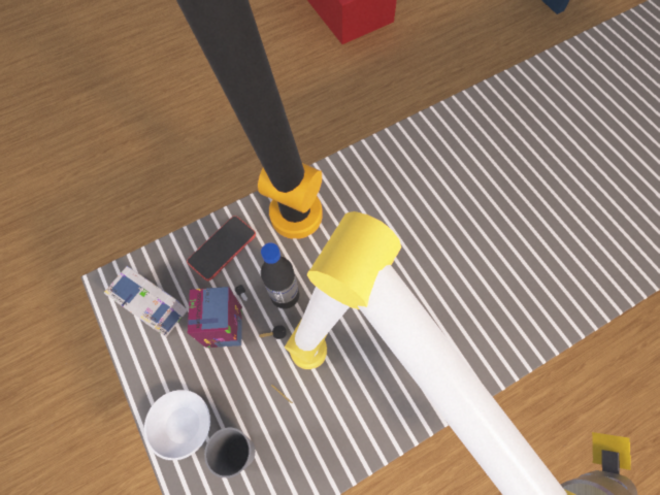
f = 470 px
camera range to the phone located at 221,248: 101.4 centimetres
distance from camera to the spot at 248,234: 102.6 centimetres
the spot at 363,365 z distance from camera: 91.8 centimetres
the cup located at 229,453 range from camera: 85.5 centimetres
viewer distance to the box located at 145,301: 90.2 centimetres
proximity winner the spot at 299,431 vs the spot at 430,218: The spot at 299,431
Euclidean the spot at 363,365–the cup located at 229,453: 29.3 centimetres
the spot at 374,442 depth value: 86.2 centimetres
